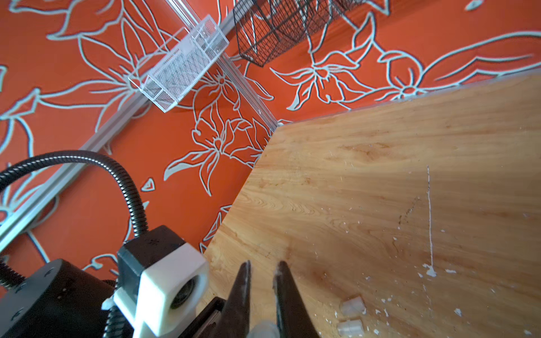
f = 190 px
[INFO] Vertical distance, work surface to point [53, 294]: 0.33 metres.
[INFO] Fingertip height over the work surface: 0.28 metres.
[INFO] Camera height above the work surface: 0.36 metres.
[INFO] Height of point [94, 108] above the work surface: 0.47 metres.
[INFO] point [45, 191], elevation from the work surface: 0.42 metres.
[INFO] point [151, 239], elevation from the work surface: 0.32 metres.
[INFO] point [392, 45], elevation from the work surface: 0.12 metres.
